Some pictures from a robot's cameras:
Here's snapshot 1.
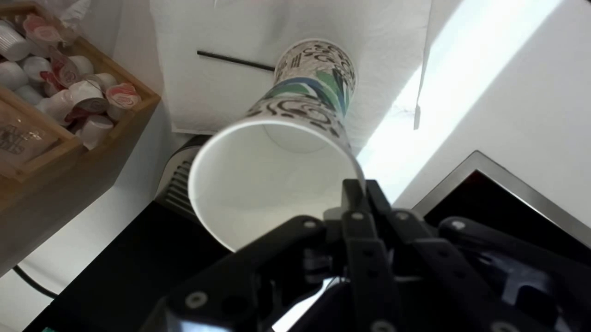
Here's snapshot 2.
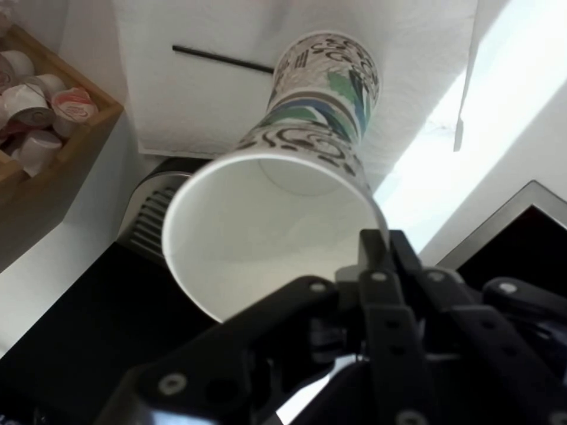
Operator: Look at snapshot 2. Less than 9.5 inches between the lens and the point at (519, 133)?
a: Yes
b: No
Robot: b
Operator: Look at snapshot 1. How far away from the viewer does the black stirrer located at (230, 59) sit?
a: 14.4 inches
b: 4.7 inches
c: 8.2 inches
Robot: a
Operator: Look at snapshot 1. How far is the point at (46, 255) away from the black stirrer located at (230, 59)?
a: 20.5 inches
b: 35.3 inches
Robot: a
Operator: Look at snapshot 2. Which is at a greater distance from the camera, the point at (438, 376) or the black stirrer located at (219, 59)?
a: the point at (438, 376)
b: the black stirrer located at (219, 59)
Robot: b
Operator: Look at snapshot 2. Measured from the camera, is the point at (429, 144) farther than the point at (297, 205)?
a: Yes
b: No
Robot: a
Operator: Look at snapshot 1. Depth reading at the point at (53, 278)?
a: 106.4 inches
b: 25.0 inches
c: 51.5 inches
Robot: b
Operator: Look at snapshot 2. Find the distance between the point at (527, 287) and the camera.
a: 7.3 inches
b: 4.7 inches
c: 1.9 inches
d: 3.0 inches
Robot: b
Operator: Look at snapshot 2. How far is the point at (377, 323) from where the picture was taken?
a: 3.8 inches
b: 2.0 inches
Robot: a
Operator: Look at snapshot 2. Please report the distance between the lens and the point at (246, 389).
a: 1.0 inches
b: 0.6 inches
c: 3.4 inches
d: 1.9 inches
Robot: c
